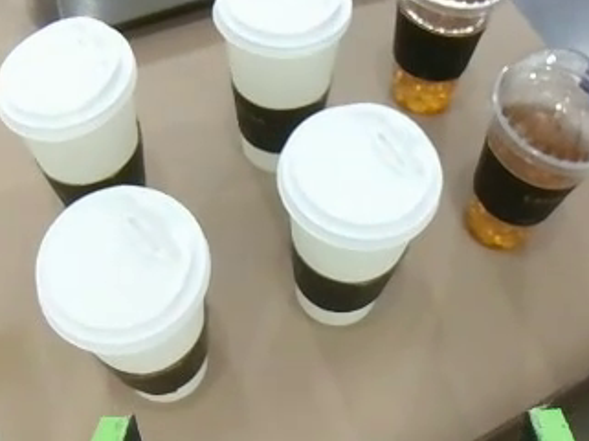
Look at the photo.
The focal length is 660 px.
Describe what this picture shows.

Four white lidded cups and two clear cups with amber contents, all with dark sleeves, stand on a brownish-grey table, with the green tips of a gripper at the bottom edge.

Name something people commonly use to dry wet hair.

a towel

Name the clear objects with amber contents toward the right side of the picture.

clear cups with lids

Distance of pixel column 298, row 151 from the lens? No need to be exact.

36 centimetres.

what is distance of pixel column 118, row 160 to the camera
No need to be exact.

35 centimetres.

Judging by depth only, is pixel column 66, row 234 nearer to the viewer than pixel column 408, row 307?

Yes.

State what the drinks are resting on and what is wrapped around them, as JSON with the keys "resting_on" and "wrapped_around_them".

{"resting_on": "a brownish-grey tabletop", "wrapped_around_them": "dark sleeves"}

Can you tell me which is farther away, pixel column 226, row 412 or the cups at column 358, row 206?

Pixel column 226, row 412.

